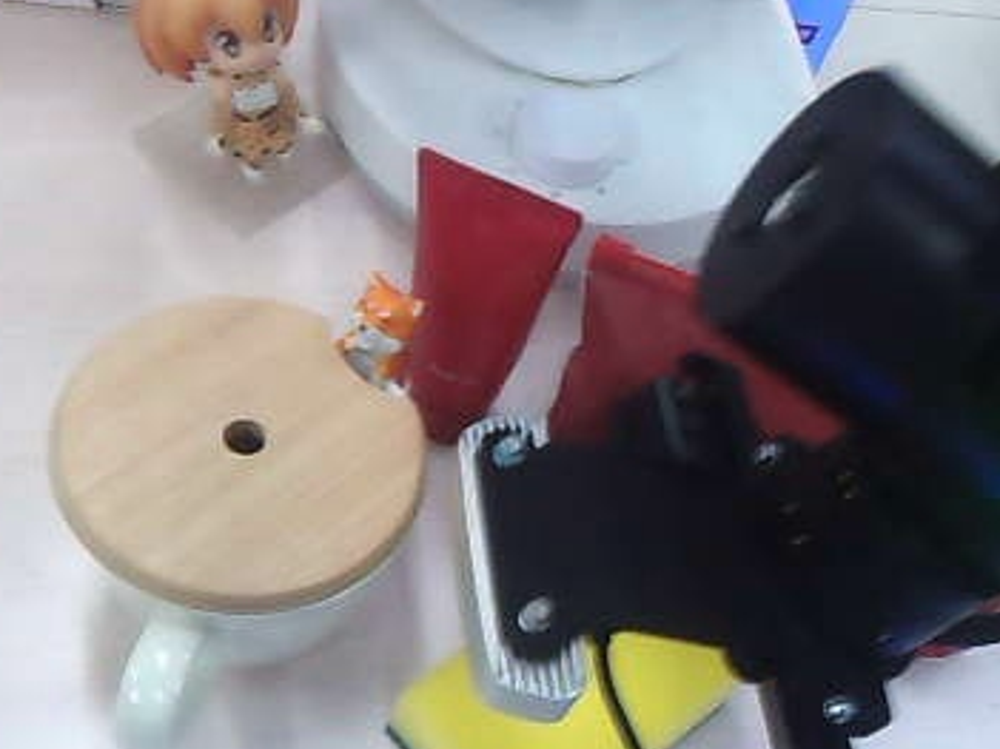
Is the wooden lid slimmer than 5 centimeters? True or false?

false

Is it left or right that the wooden lid needs to move in order to be horizontally centred in the image?

right

